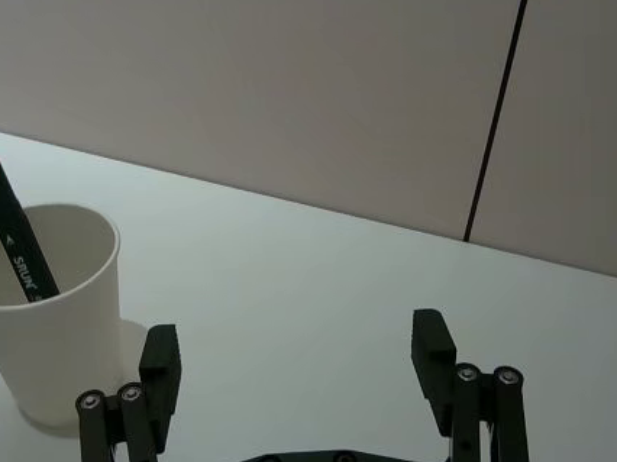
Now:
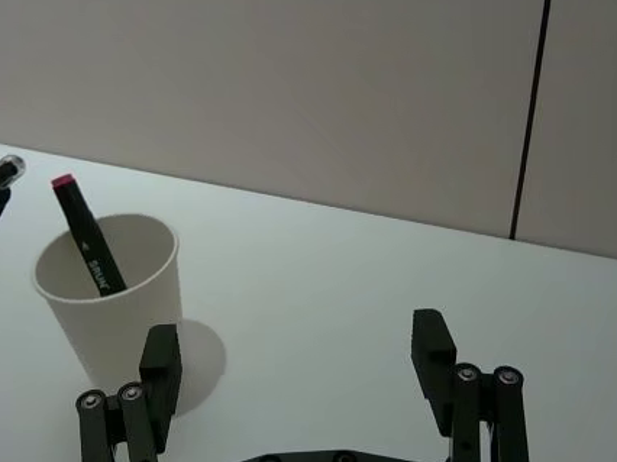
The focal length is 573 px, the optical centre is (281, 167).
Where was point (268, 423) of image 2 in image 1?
[215, 441]
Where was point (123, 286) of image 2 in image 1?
[55, 287]
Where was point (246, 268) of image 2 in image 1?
[191, 266]
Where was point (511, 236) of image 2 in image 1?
[466, 238]
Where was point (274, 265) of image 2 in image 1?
[221, 263]
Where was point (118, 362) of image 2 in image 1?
[48, 378]
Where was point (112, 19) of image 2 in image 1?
out of view
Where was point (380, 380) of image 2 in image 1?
[336, 391]
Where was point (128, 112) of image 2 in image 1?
[61, 90]
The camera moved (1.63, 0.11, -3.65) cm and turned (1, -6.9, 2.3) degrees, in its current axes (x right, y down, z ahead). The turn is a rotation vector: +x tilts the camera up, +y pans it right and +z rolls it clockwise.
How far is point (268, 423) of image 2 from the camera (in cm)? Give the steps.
Same point in image 1: (215, 441)
Lens distortion: small
Corrected for the turn = (215, 441) rotated by (-1, 6.9, -2.3) degrees = (295, 453)
Shift in y = 453 − 423 = 30 px
Pixels from centre = 453 − 167 = 286 px
Depth = (focal length × move down − pixels from centre × move ahead) ÷ shift = (573 × 0.11 − 286 × (-3.65)) ÷ 30 = (63.03 − (-1043.9)) ÷ 30 = 1106.93 ÷ 30 = 36.9 cm
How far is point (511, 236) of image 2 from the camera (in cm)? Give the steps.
Same point in image 1: (466, 238)
Lens distortion: small
Corrected for the turn = (466, 238) rotated by (-1, 6.9, -2.3) degrees = (549, 243)
Shift in x = 549 − 511 = 38 px
Pixels from centre = 549 − 281 = 268 px
Depth = (focal length × move right − pixels from centre × move ahead) ÷ shift = (573 × 1.63 − 268 × (-3.65)) ÷ 38 = (933.99 − (-978.2)) ÷ 38 = 1912.19 ÷ 38 = 50.3 cm
